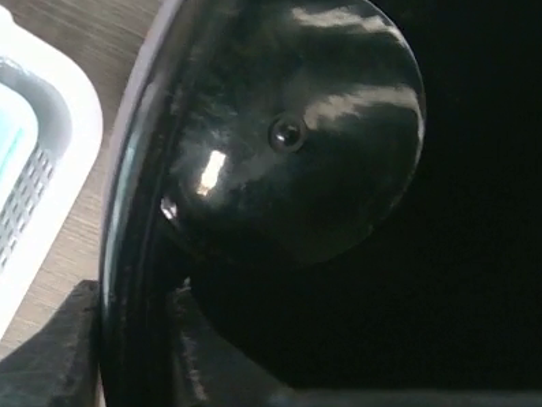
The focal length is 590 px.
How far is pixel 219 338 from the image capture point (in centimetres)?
10.4

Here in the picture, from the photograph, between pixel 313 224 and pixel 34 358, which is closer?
pixel 34 358

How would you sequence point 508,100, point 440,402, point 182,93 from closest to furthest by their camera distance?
point 440,402, point 182,93, point 508,100

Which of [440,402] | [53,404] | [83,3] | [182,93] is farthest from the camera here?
[83,3]

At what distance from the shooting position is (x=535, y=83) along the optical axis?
0.196m

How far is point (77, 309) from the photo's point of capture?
0.113 meters

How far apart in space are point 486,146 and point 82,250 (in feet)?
0.867

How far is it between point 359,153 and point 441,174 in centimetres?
3.0

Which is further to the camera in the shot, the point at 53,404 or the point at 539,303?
the point at 539,303

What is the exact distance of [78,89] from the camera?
0.835 feet

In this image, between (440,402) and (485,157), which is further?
(485,157)

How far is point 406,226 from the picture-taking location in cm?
21.6

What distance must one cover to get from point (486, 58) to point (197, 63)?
5.09 inches

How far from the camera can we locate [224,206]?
186mm

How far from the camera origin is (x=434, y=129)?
0.209m

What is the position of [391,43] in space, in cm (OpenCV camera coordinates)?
(3.6, -4.9, 19.6)

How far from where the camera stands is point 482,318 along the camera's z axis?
20.8cm

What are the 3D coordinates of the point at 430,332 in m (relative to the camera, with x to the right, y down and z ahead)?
(0.051, 0.043, 0.207)

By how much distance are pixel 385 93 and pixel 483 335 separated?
0.084 meters

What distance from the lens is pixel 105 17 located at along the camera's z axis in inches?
13.69

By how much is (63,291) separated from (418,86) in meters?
0.278

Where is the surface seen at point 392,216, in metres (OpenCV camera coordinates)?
(0.040, 0.005, 0.216)

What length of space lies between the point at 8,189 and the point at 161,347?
0.650ft
